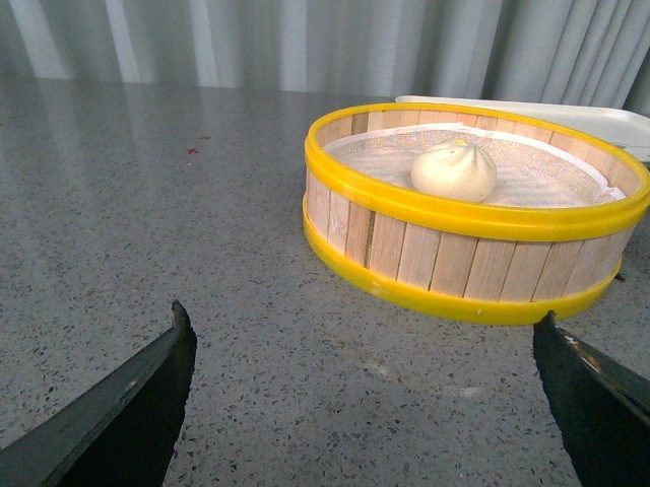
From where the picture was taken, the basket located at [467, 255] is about 8 inches away.
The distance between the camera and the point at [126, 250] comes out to 10 inches.
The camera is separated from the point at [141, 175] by 15 inches.
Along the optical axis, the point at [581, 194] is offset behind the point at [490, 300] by 3 inches.
